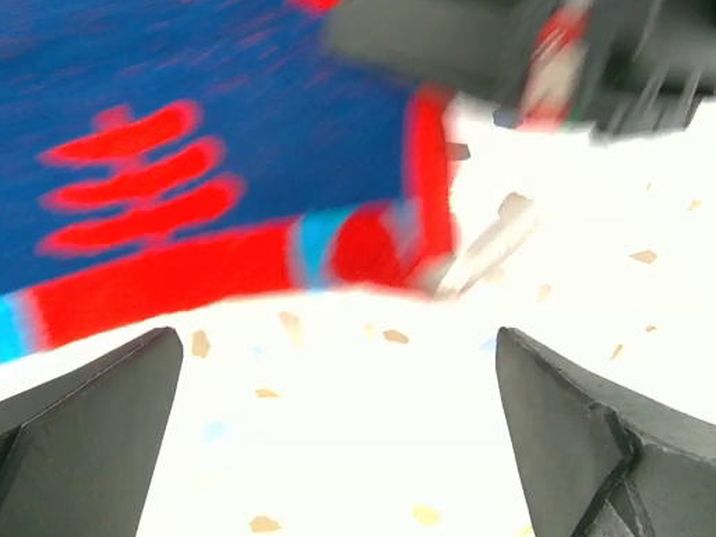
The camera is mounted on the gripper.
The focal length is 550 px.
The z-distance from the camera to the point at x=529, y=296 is 9.9 inches.
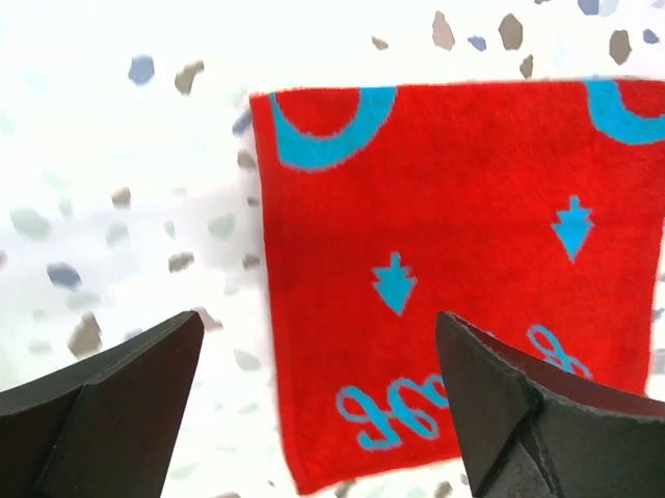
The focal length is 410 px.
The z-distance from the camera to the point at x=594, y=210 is 9.9 inches.
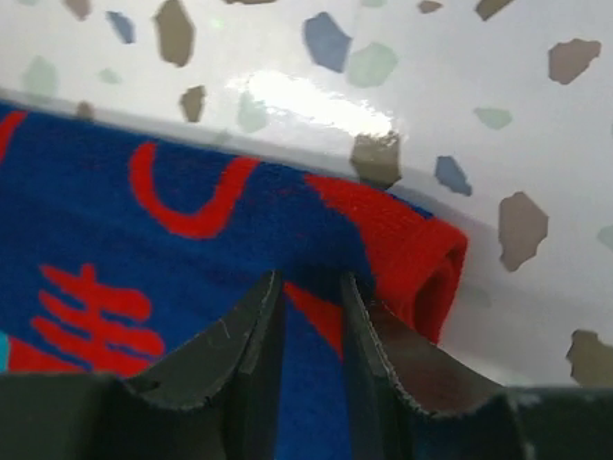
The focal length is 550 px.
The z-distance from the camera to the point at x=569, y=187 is 4.9 inches.
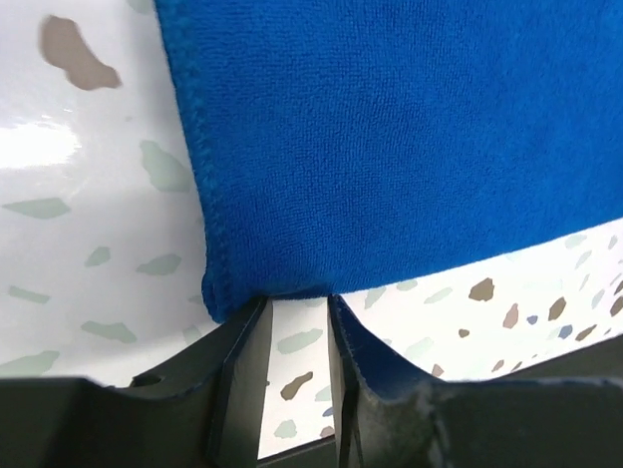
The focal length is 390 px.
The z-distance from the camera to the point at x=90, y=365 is 5.5 inches.
